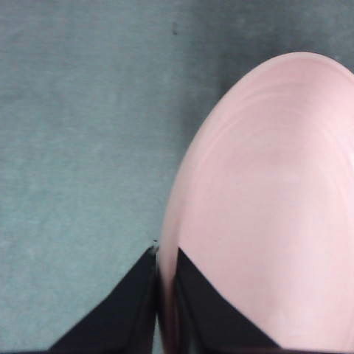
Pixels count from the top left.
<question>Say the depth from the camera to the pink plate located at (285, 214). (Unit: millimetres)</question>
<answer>195</answer>
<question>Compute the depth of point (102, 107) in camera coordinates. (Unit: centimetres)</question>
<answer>39.6</answer>
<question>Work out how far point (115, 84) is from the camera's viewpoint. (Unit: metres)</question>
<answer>0.398</answer>
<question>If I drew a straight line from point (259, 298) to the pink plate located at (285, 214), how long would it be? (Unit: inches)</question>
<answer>1.9</answer>
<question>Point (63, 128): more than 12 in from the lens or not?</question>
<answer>Yes</answer>
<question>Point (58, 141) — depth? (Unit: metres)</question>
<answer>0.395</answer>
